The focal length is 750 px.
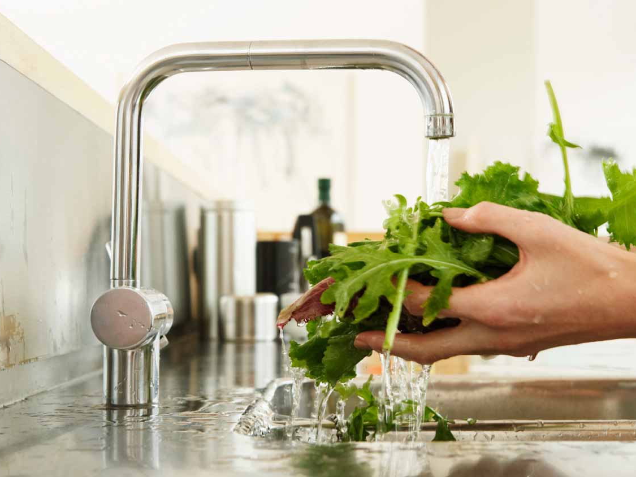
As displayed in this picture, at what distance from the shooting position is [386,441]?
641 mm

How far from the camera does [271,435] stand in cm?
70

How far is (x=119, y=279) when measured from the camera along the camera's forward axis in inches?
25.8

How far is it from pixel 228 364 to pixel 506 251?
0.75m

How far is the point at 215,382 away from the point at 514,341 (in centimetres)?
54

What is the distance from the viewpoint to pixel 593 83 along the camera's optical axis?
157 inches

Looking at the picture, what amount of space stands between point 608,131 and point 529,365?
314cm

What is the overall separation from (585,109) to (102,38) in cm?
277

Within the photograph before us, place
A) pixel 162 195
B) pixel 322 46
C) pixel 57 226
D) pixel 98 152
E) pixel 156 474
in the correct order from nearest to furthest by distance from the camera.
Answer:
pixel 156 474, pixel 322 46, pixel 57 226, pixel 98 152, pixel 162 195

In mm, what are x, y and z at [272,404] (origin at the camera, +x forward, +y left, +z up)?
(853, 52, -190)

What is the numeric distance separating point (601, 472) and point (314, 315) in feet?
0.68

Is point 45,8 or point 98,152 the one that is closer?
point 98,152

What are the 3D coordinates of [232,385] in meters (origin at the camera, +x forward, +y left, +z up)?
(0.92, 0.10, -0.18)

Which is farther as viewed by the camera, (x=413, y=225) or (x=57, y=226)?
(x=57, y=226)

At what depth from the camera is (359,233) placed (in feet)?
12.1

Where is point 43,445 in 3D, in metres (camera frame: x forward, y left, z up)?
(0.53, 0.19, -0.14)

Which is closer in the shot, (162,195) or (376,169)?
(162,195)

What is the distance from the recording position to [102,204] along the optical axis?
1040mm

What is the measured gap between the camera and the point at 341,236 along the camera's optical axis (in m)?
2.32

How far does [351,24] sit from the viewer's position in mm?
4425

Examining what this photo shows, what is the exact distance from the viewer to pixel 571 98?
401 centimetres

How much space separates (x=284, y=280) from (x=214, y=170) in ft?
8.88

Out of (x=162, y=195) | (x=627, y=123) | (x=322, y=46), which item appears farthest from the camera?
(x=627, y=123)
